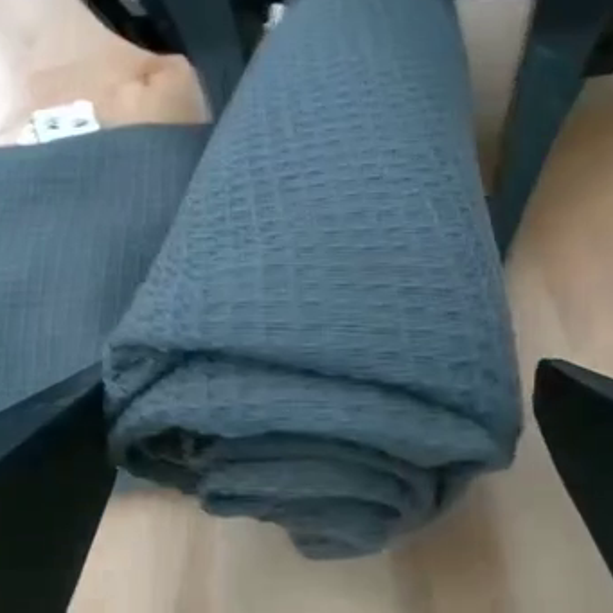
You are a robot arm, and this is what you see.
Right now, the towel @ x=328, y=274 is 0.032 metres from the gripper tips.
